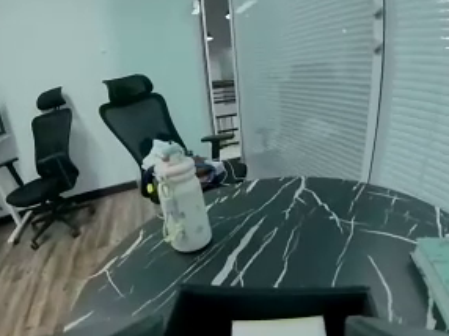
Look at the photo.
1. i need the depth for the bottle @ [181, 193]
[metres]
0.37
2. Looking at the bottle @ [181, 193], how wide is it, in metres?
0.07
